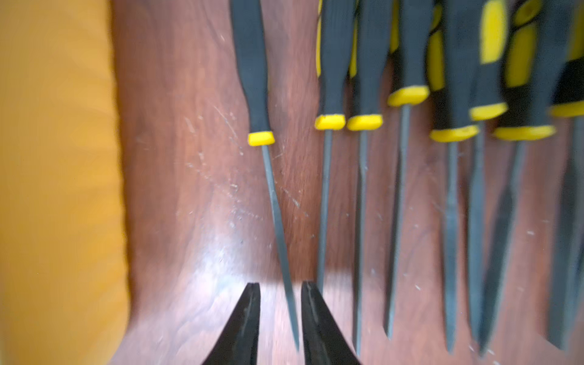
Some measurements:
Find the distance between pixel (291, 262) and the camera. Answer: 0.115 meters
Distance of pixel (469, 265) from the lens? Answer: 0.110 meters
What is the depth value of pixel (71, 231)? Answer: 0.077 meters
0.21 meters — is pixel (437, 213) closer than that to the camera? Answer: Yep
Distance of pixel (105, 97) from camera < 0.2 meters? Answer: Yep
